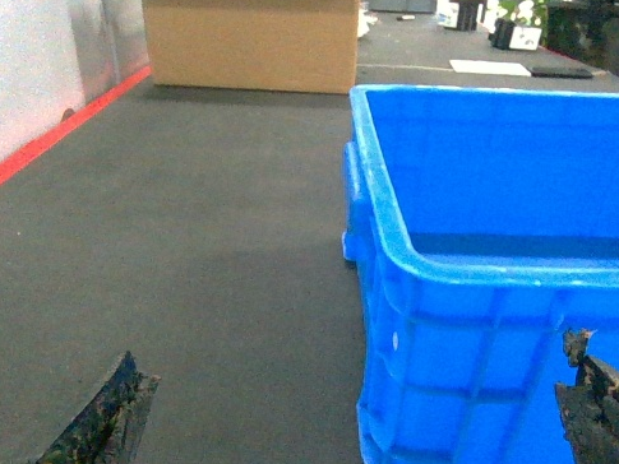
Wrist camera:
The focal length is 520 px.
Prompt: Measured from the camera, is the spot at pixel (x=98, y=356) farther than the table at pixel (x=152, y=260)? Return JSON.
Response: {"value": false}

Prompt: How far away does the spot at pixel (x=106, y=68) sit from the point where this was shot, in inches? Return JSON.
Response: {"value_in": 48.3}

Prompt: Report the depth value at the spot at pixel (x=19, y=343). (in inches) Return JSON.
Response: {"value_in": 16.9}

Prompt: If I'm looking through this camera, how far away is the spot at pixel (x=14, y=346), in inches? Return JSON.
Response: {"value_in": 16.8}

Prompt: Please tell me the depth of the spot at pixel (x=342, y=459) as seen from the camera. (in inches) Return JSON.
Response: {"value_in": 13.1}

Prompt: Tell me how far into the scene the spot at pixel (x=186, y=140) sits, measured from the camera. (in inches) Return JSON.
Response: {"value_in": 35.2}

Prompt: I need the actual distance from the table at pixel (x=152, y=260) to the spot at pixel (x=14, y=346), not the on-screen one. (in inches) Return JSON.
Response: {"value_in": 6.2}

